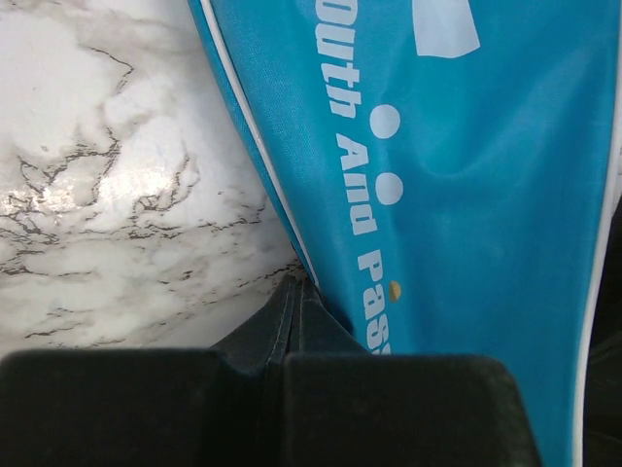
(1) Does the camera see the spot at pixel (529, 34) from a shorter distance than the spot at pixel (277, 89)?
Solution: Nope.
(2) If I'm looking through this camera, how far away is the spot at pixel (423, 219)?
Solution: Along the camera's viewing axis, the spot at pixel (423, 219) is 151 mm out.
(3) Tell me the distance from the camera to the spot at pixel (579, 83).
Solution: Along the camera's viewing axis, the spot at pixel (579, 83) is 148 mm out.
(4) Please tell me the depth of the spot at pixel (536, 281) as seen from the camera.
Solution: The depth of the spot at pixel (536, 281) is 149 mm.
